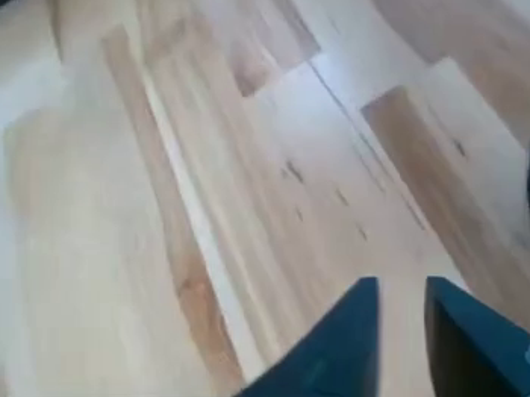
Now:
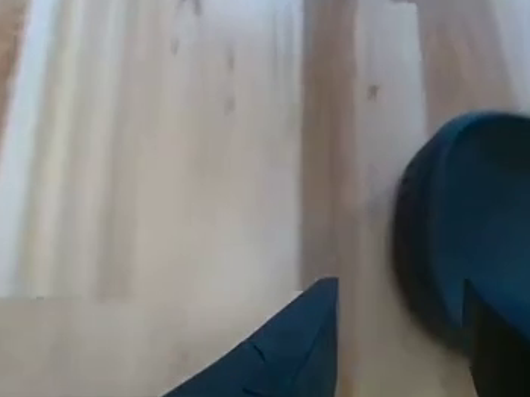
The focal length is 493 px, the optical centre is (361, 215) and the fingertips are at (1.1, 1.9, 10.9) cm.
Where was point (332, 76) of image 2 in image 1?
[420, 157]
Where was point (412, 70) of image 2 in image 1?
[480, 110]
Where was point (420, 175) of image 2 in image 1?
out of view
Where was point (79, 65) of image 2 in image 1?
[250, 270]
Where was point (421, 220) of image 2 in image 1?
out of view
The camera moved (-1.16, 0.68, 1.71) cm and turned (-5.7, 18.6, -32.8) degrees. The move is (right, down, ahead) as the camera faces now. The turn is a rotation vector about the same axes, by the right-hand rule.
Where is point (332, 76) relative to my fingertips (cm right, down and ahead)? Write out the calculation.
In image 1: (420, 157)
Lens distortion: small
Corrected for the turn = (420, 157) rotated by (5.7, -18.6, 32.8) degrees = (303, 105)
Disparity in x = 303 - 332 = -29 px
Pixels from centre = 303 - 361 = -58 px
Depth = (focal length · move right - pixels from centre · move ahead) / disparity = (493 · (-1.16) - (-58) · 1.71) / (-29) = (-571.88 - (-99.18)) / (-29) = -472.7 / (-29) = 16.3 cm
Right of the camera = (x - centre x) · depth / focal length = (332 - 361) · 16.3 / 493 = -1.0 cm
Down from the camera = (y - centre y) · depth / focal length = (76 - 215) · 16.3 / 493 = -4.6 cm
From the fingertips = (right, down, depth) - fingertips = (-1.0, -4.6, 16.3) - (1.1, 1.9, 10.9) = (-2.1, -6.5, 5.4) cm
Between the fingers? no
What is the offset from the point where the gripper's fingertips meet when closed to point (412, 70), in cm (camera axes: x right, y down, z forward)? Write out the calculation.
In image 1: (480, 110)
Lens distortion: small
Corrected for the turn = (480, 110) rotated by (5.7, -18.6, 32.8) degrees = (377, 101)
Disparity in x = 377 - 412 = -35 px
Pixels from centre = 377 - 361 = 16 px
Depth = (focal length · move right - pixels from centre · move ahead) / disparity = (493 · (-1.16) - 16 · 1.71) / (-35) = (-571.88 - 27.36) / (-35) = -599.24 / (-35) = 17.1 cm
Right of the camera = (x - centre x) · depth / focal length = (412 - 361) · 17.1 / 493 = 1.8 cm
Down from the camera = (y - centre y) · depth / focal length = (70 - 215) · 17.1 / 493 = -5.0 cm
From the fingertips = (right, down, depth) - fingertips = (1.8, -5.0, 17.1) - (1.1, 1.9, 10.9) = (0.7, -6.9, 6.2) cm
Between the fingers? no
